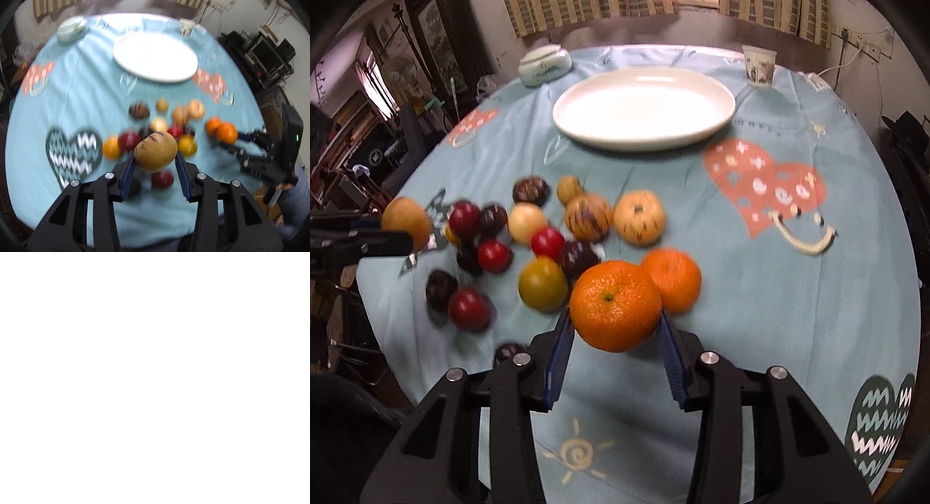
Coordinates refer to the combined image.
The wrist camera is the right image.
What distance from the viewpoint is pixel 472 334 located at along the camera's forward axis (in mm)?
181

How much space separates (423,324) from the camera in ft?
0.623

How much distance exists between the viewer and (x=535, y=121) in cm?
32.8

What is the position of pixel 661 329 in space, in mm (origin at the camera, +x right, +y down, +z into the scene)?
(21, 35, 107)

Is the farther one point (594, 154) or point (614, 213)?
point (594, 154)

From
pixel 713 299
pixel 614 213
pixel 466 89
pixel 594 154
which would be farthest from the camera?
pixel 466 89

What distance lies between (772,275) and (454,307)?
26.5 centimetres

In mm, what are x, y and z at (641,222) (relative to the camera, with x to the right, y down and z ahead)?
(19, -23, 178)

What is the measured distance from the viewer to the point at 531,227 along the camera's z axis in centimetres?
20.3

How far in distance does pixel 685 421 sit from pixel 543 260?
15.6cm

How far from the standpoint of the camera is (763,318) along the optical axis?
150mm

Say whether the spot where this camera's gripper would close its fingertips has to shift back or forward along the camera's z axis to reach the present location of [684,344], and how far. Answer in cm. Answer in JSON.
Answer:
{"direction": "back", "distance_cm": 4.4}

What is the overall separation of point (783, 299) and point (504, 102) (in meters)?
0.629

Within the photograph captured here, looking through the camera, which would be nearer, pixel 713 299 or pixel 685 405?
pixel 685 405

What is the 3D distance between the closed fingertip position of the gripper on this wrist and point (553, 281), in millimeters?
62

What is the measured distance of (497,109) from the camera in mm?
419

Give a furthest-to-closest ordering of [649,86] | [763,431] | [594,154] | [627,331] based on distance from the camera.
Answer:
1. [649,86]
2. [594,154]
3. [627,331]
4. [763,431]

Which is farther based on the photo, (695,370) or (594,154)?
(594,154)

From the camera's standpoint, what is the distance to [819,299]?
0.143 meters

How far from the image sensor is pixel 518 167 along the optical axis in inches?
11.23

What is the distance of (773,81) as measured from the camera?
0.320m

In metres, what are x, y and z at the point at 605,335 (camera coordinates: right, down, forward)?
(-0.005, 0.037, 0.102)

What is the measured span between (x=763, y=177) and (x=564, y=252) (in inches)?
8.46

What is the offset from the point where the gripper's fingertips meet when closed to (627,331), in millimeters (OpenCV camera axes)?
(4, -2, -28)

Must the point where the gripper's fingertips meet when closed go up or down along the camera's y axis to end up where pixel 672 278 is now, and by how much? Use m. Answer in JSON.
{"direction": "up", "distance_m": 0.021}

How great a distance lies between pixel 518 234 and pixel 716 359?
0.190 m

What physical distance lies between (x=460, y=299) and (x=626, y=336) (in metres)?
0.151
